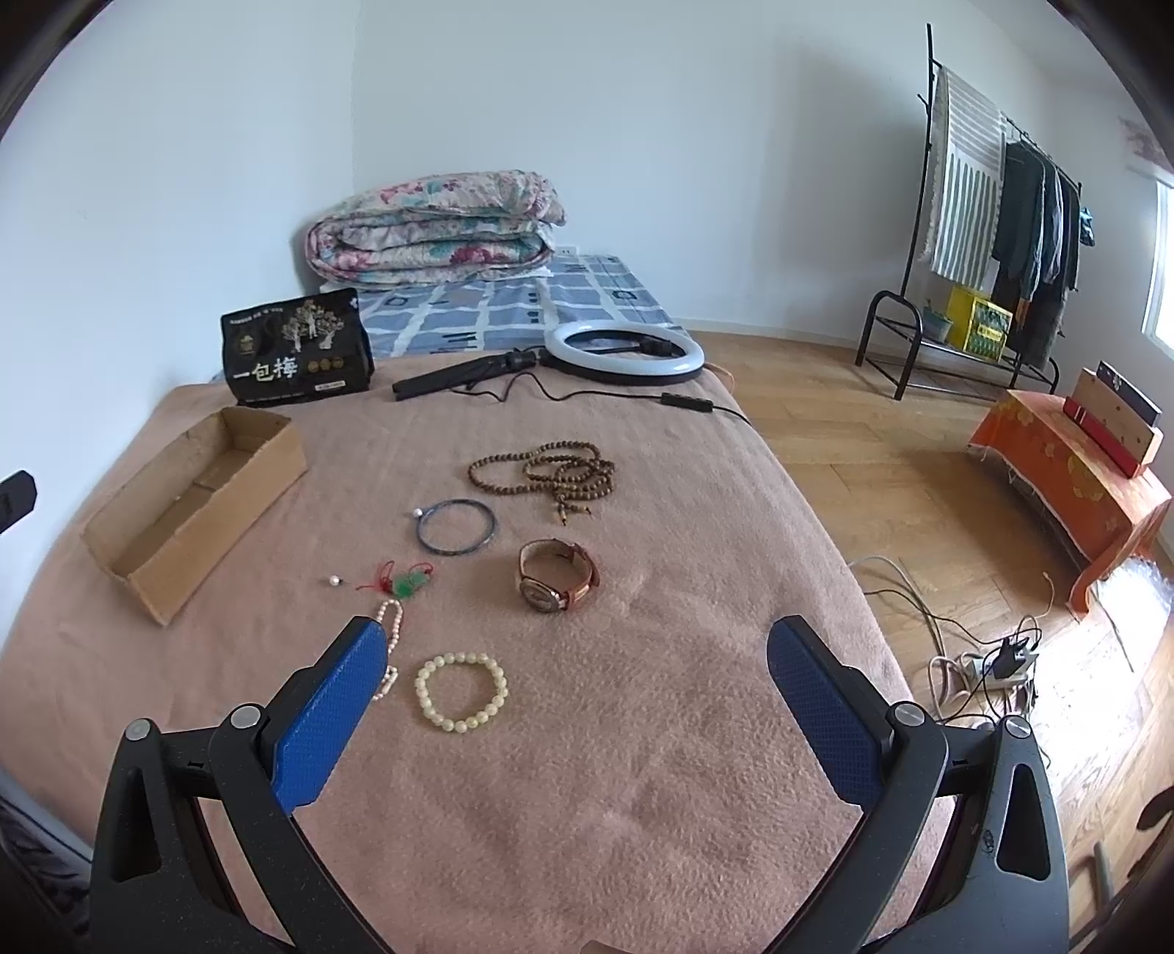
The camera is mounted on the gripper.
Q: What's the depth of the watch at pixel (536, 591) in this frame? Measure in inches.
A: I'd say 12.4 in.
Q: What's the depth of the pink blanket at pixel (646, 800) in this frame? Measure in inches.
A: I'd say 8.4 in.
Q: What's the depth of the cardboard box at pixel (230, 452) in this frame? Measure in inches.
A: I'd say 18.0 in.
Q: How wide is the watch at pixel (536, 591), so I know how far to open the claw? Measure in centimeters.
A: 5.9 cm
